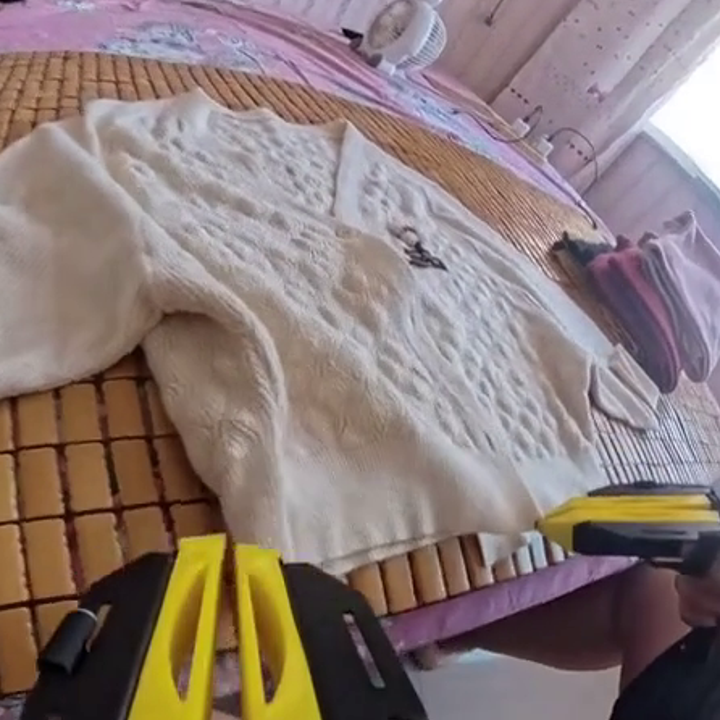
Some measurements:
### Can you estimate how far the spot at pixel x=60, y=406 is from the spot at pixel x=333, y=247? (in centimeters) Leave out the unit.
31.9

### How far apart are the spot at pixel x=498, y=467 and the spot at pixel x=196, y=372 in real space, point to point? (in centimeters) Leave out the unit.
27.1

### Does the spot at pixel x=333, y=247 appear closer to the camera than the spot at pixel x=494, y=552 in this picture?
no

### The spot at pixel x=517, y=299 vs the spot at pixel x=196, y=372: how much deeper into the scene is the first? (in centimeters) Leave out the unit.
37.8

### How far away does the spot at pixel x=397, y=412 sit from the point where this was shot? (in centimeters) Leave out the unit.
37.3

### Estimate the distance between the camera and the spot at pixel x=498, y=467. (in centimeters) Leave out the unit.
40.2

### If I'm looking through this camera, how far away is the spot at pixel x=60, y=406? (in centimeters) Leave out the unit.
24.6

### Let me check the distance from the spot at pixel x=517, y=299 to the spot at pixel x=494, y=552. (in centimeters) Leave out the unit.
40.7

